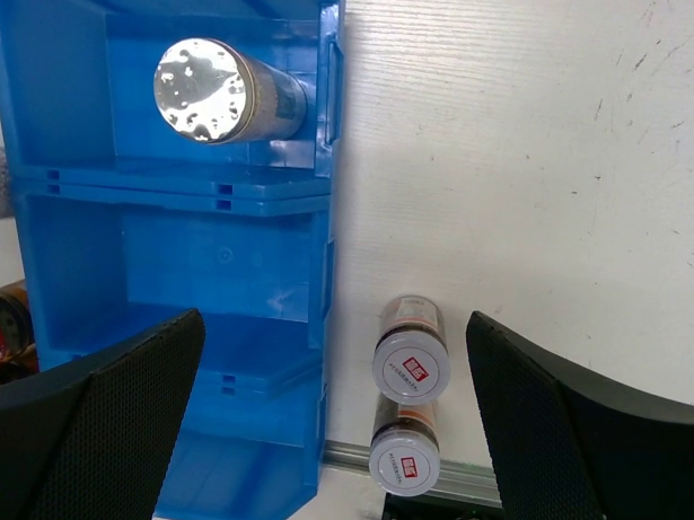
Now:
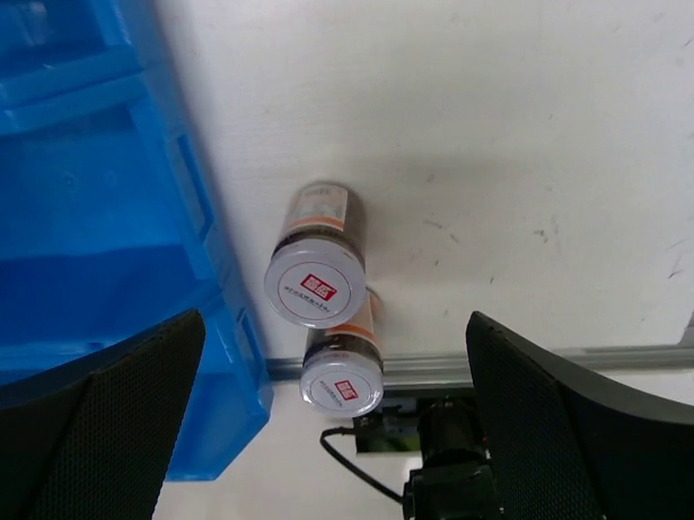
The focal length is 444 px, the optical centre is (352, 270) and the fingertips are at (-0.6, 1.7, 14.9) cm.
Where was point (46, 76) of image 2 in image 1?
[287, 187]
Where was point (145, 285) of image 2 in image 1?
[264, 345]
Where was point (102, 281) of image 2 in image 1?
[228, 335]
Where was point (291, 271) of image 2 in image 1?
[398, 352]
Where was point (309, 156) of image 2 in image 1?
[411, 275]
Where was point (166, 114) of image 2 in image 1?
[331, 225]
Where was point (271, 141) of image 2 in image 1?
[386, 258]
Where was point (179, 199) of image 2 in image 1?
[320, 284]
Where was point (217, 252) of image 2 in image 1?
[327, 331]
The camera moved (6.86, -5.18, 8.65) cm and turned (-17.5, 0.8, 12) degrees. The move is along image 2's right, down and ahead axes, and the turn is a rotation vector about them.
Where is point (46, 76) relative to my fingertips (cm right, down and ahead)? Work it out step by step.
In image 1: (287, 187)
Lens distortion: small
Without the rotation = (287, 187) rotated by (17.5, -0.8, -12) degrees = (240, 53)
Parallax in x = 240 - 46 = 194 px
Pixels from centre = 240 - 352 = -112 px
Depth = (focal length × move right - pixels from centre × move ahead) / parallax = (444 × 6.86 - (-112) × 8.65) / 194 = (3045.84 - (-968.8)) / 194 = 4014.64 / 194 = 20.7 cm
Right of the camera ≈ -14.5 cm
Down from the camera ≈ -9.2 cm
From the fingertips = (right, down, depth) - fingertips = (-14.5, -9.2, 20.7) - (-0.6, 1.7, 14.9) = (-13.9, -10.9, 5.8) cm
Would the fingertips close on that exact spot? no
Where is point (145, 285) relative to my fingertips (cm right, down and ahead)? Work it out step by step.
In image 1: (264, 345)
Lens distortion: small
Without the rotation = (264, 345) rotated by (17.5, -0.8, -12) degrees = (262, 227)
Parallax in x = 262 - 145 = 117 px
Pixels from centre = 262 - 352 = -90 px
Depth = (focal length × move right - pixels from centre × move ahead) / parallax = (444 × 6.86 - (-90) × 8.65) / 117 = (3045.84 - (-778.5)) / 117 = 3824.34 / 117 = 32.7 cm
Right of the camera ≈ -15.4 cm
Down from the camera ≈ 1.1 cm
From the fingertips = (right, down, depth) - fingertips = (-15.4, 1.1, 32.7) - (-0.6, 1.7, 14.9) = (-14.8, -0.6, 17.8) cm
Would the fingertips close on that exact spot? no
